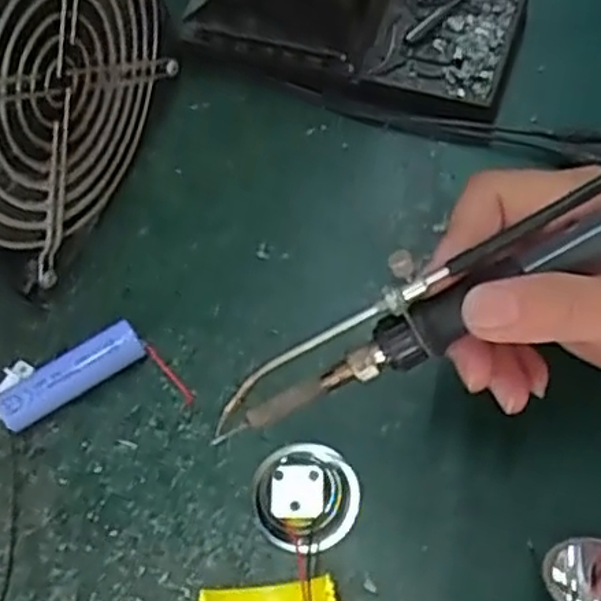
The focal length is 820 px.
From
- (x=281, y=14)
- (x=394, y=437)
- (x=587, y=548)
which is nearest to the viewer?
(x=587, y=548)

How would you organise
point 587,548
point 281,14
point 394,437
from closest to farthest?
point 587,548, point 394,437, point 281,14

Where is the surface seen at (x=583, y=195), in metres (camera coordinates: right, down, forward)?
(0.088, -0.032, 0.255)

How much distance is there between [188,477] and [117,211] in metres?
0.130

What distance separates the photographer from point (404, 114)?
15.23 inches

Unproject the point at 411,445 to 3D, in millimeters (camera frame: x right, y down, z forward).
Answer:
(46, 60, 331)

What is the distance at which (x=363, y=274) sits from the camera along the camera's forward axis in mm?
363

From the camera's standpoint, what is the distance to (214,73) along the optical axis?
0.398 m

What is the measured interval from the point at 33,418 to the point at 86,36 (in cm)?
15.3

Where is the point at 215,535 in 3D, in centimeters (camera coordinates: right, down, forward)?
(-3.4, 9.5, 32.4)

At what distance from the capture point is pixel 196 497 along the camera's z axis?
0.331 meters

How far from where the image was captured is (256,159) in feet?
1.266

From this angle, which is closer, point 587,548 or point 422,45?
point 587,548

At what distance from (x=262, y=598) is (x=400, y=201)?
0.603ft

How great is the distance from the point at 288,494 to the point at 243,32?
0.214m

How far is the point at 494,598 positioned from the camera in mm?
303

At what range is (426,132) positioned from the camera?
0.388m

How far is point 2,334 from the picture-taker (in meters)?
0.363

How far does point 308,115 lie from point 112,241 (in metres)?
0.109

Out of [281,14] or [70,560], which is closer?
[70,560]

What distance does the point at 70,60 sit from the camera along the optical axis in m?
0.322

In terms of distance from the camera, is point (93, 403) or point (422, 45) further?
point (422, 45)

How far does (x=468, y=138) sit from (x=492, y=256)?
137 mm
